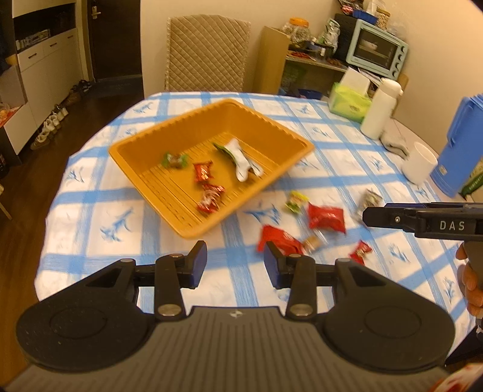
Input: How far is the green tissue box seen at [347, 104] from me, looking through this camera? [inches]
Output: 23.2 inches
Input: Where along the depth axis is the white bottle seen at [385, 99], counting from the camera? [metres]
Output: 0.473 metres
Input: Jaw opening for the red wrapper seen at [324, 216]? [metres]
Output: 0.034 metres
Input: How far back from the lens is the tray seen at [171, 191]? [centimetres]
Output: 34.4 centimetres
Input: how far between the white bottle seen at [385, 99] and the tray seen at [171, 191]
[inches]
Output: 22.5 inches
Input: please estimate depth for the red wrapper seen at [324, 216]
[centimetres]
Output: 31.0 centimetres
